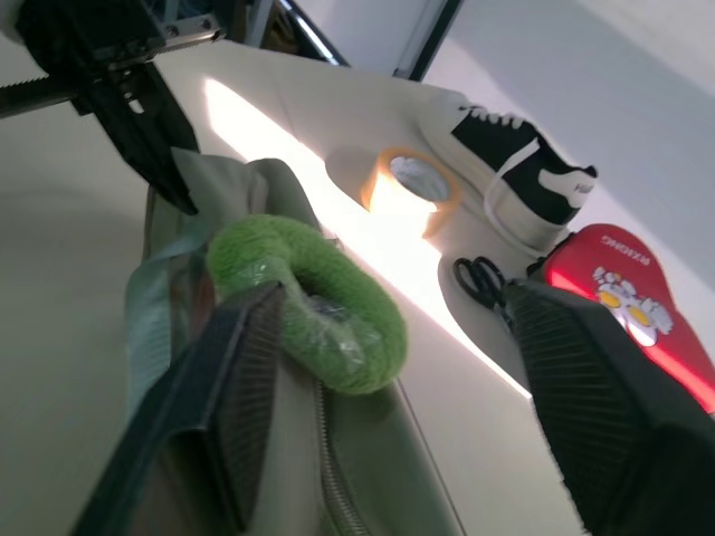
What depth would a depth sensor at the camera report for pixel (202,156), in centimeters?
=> The camera is 21cm from pixel (202,156).
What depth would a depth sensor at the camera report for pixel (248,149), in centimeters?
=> The camera is 45cm from pixel (248,149).
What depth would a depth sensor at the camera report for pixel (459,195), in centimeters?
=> The camera is 48cm from pixel (459,195).
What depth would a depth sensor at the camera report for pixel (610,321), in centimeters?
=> The camera is 7cm from pixel (610,321).
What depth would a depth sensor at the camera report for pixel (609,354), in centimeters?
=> The camera is 7cm from pixel (609,354).
